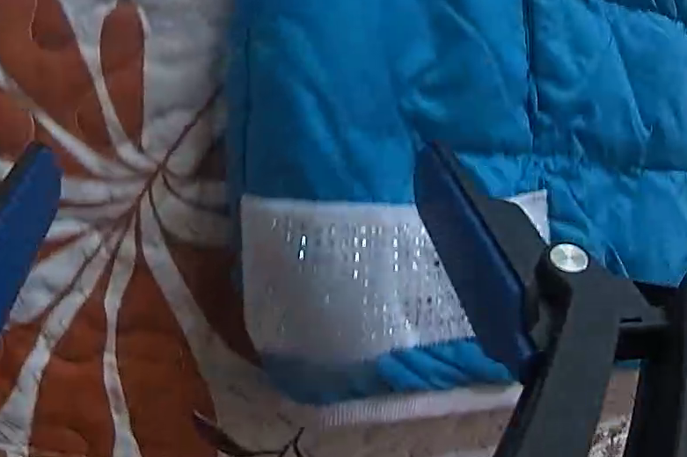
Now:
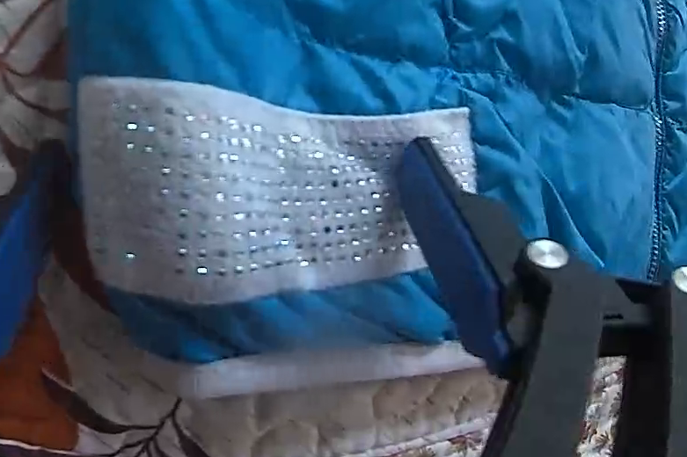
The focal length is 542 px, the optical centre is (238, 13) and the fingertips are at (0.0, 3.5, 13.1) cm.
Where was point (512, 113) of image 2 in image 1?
[584, 190]
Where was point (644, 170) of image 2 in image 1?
out of view
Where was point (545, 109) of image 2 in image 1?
[614, 182]
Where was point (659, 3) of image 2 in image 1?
out of view
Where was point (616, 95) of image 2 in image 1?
[676, 163]
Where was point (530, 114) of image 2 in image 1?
[600, 187]
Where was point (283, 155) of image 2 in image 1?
[397, 244]
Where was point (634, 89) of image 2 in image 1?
out of view
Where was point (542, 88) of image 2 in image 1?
[611, 164]
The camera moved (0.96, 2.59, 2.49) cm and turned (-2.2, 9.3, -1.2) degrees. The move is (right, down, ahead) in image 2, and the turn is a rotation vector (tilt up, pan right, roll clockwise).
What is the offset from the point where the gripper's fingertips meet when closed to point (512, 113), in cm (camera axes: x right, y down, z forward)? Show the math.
Same point in image 1: (584, 190)
Lens distortion: too large to triangulate
Depth ≈ 13.7 cm
Right of the camera ≈ 7.7 cm
Down from the camera ≈ 2.8 cm
Offset = (right, down, depth) - fingertips = (7.7, 2.8, 13.7) - (0.0, 3.5, 13.1) = (7.7, -0.7, 0.6) cm
Between the fingers? no
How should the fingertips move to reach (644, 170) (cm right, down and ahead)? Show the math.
Same point in image 1: out of view, so can't triangulate
Depth ≈ 15.2 cm
Right of the camera ≈ 15.0 cm
Down from the camera ≈ 5.8 cm
Offset = (right, down, depth) - fingertips = (15.0, 5.8, 15.2) - (0.0, 3.5, 13.1) = (15.0, 2.3, 2.1) cm
Between the fingers? no
